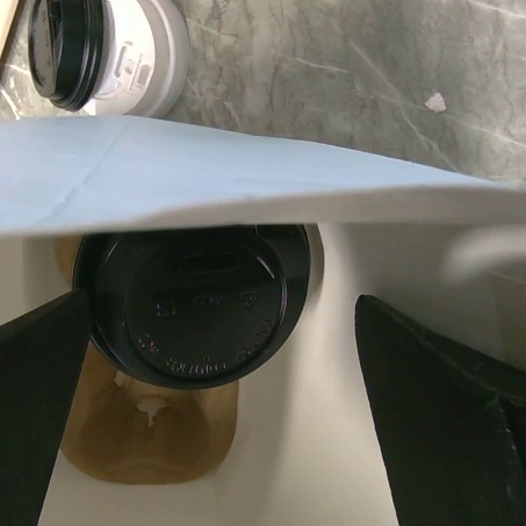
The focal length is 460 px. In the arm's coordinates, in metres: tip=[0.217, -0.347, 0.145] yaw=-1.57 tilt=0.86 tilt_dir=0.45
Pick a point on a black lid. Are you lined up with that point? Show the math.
Black lid: at (65, 26)
Spot straight below the gripper: (333, 255)
Error right in the image ≈ -0.147 m
Error up in the image ≈ 0.130 m
Image right, in the arm's axes = (cos(yaw), sin(yaw)) = (cos(-1.57), sin(-1.57)) = (0.001, -1.000)
Image up, in the arm's axes = (-sin(yaw), cos(yaw)) = (1.000, 0.001)
Move = error right × image right + error up × image up = -0.147 × (0.001, -1.000) + 0.130 × (1.000, 0.001) = (0.130, 0.147) m
Target = tip + move = (0.217, -0.347) + (0.130, 0.147) = (0.347, -0.200) m
Length of the move = √(0.130² + 0.147²) = 0.196 m
Lined up (within 0.02 m)? 0.196 ≥ 0.02, so no
